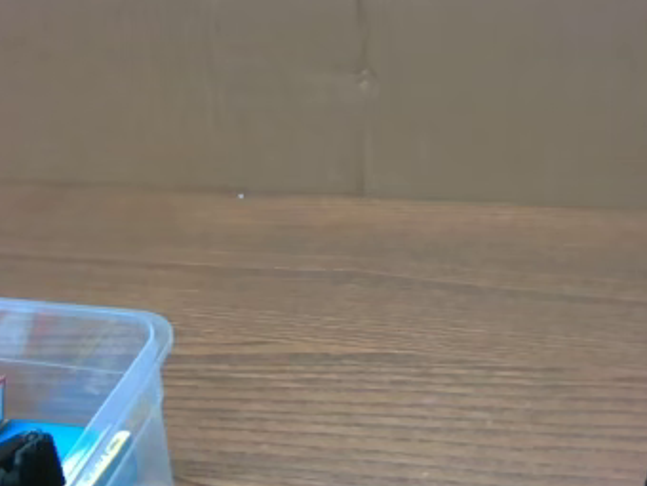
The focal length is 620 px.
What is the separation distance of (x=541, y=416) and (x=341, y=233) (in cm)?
26.6

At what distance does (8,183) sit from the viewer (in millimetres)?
720

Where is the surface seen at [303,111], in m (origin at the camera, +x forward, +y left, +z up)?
(0.610, 0.019, 0.129)

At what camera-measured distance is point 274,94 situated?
0.61 metres

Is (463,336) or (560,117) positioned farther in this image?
(560,117)

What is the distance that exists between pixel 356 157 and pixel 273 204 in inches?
3.84

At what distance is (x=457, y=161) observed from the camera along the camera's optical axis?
23.54 inches

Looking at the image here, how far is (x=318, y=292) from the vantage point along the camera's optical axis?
47.7cm

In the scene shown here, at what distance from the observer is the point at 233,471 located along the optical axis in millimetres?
324

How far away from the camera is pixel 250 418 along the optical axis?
358 millimetres

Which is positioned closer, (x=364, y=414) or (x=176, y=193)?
(x=364, y=414)

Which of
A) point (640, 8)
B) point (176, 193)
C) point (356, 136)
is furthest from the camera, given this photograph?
point (176, 193)

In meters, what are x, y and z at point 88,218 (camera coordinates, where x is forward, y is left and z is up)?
(0.622, 0.233, 0.025)

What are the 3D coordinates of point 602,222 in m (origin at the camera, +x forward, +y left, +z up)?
(0.563, -0.259, 0.019)

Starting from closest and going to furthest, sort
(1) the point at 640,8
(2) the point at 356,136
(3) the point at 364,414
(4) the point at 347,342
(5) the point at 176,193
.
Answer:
(3) the point at 364,414 → (4) the point at 347,342 → (1) the point at 640,8 → (2) the point at 356,136 → (5) the point at 176,193

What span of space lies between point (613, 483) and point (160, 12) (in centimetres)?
54.2

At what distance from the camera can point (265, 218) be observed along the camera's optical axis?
604 millimetres

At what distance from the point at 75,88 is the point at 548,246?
1.636ft

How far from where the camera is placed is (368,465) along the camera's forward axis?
1.061 ft

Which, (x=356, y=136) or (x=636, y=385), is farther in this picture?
(x=356, y=136)

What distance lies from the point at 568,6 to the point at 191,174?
1.320 feet

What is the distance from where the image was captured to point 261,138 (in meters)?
0.63

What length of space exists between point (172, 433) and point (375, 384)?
0.12 meters
